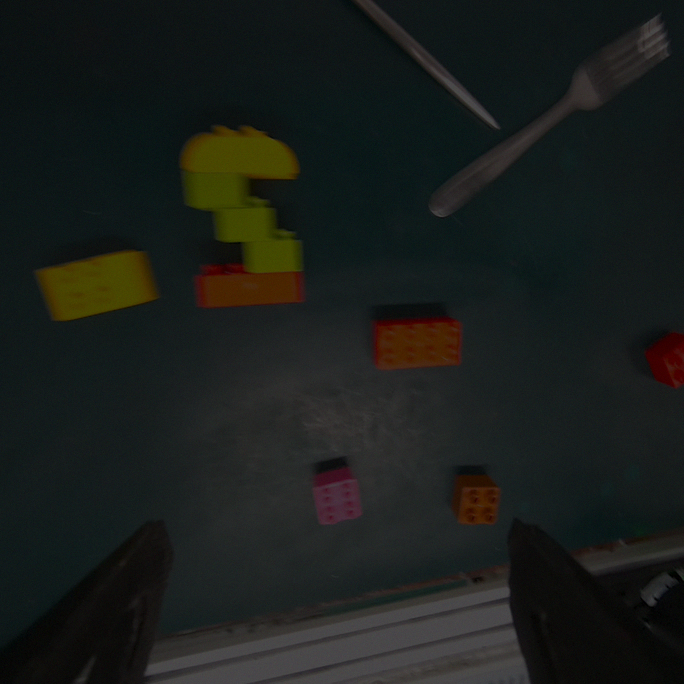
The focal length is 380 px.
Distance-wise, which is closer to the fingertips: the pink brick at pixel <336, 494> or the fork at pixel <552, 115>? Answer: The pink brick is nearest.
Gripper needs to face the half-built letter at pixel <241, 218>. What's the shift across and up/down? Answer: Translate 6.3 centimeters to the left and 3.7 centimeters up.
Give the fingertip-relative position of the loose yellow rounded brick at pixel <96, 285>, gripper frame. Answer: To get to the loose yellow rounded brick at pixel <96, 285>: 15.7 centimeters to the left, 0.1 centimeters up and 17.0 centimeters forward.
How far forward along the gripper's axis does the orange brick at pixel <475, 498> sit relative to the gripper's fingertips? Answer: I'd say 16.6 centimeters.
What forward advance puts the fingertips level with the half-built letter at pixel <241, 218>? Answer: 18.3 centimeters in the pointing direction.
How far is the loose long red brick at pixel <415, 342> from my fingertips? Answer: Roughly 20.6 centimeters.
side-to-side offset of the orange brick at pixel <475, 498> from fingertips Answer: Should be 11.4 centimeters to the right.
